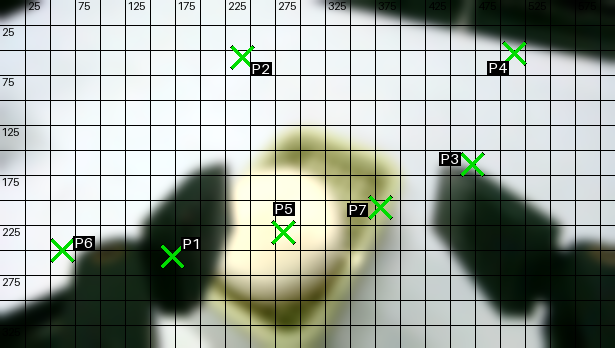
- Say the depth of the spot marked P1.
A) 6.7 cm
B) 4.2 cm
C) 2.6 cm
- A)
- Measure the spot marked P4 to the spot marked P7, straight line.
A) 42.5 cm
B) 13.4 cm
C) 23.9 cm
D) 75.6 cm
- C)
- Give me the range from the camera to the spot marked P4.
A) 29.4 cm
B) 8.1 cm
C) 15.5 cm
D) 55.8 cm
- A)
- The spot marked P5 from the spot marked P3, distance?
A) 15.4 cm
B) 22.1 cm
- A)
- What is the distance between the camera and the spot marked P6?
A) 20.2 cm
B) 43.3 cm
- A)
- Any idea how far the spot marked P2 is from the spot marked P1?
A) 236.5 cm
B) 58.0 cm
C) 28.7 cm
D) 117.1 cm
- C)
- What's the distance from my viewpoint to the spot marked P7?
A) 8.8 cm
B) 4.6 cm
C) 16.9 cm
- C)
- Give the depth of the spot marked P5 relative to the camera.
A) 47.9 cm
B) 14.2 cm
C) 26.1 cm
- B)
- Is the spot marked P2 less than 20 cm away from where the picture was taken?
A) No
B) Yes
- A)
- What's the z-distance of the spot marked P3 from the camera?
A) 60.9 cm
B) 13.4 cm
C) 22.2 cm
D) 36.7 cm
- C)
